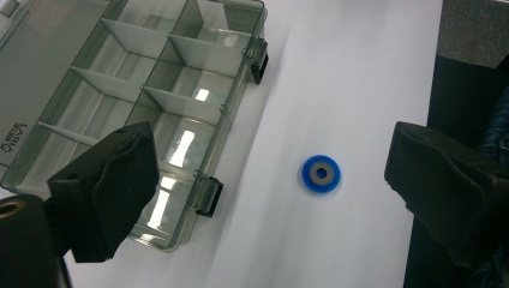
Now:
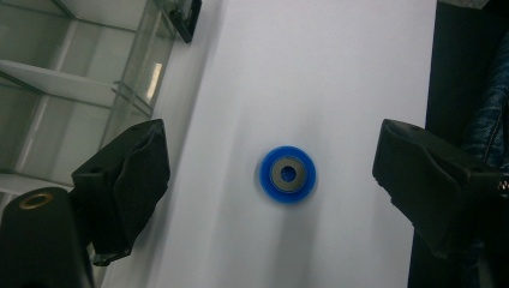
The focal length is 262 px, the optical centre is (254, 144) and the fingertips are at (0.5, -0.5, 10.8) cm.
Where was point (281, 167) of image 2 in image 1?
[316, 168]
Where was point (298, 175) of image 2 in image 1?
[328, 174]
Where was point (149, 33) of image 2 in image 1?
[240, 78]
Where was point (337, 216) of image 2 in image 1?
[356, 206]
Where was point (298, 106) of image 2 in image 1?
[329, 128]
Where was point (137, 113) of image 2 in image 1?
[226, 128]
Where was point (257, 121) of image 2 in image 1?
[301, 137]
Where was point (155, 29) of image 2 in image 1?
[242, 75]
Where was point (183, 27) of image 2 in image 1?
[257, 74]
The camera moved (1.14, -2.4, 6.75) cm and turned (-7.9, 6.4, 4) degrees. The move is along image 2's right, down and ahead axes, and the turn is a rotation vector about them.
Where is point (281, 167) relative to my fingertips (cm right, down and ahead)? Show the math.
In image 1: (316, 168)
Lens distortion: small
With the camera's turn undone = (316, 168) rotated by (7.9, -6.4, -4) degrees = (286, 128)
Disparity in y = 128 - 167 = -39 px
Pixels from centre = 128 - 144 = -16 px
Depth = (focal length · move down - pixels from centre · move ahead) / disparity = (262 · (-2.4) - (-16) · 6.75) / (-39) = (-628.8 - (-108)) / (-39) = -520.8 / (-39) = 13.4 cm
Right of the camera = (x - centre x) · depth / focal length = (281 - 254) · 13.4 / 262 = 1.4 cm
Down from the camera = (y - centre y) · depth / focal length = (167 - 144) · 13.4 / 262 = 1.2 cm
From the fingertips = (right, down, depth) - fingertips = (1.4, 1.2, 13.4) - (0.5, -0.5, 10.8) = (0.9, 1.7, 2.6) cm
Between the fingers? no
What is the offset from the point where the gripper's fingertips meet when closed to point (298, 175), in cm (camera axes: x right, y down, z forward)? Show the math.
In image 1: (328, 174)
Lens distortion: small
With the camera's turn undone = (328, 174) rotated by (7.9, -6.4, -4) degrees = (298, 133)
Disparity in y = 133 - 175 = -42 px
Pixels from centre = 133 - 144 = -11 px
Depth = (focal length · move down - pixels from centre · move ahead) / disparity = (262 · (-2.4) - (-11) · 6.75) / (-42) = (-628.8 - (-74.25)) / (-42) = -554.55 / (-42) = 13.2 cm
Right of the camera = (x - centre x) · depth / focal length = (298 - 254) · 13.2 / 262 = 2.2 cm
Down from the camera = (y - centre y) · depth / focal length = (175 - 144) · 13.2 / 262 = 1.6 cm
From the fingertips = (right, down, depth) - fingertips = (2.2, 1.6, 13.2) - (0.5, -0.5, 10.8) = (1.7, 2.1, 2.4) cm
Between the fingers? no
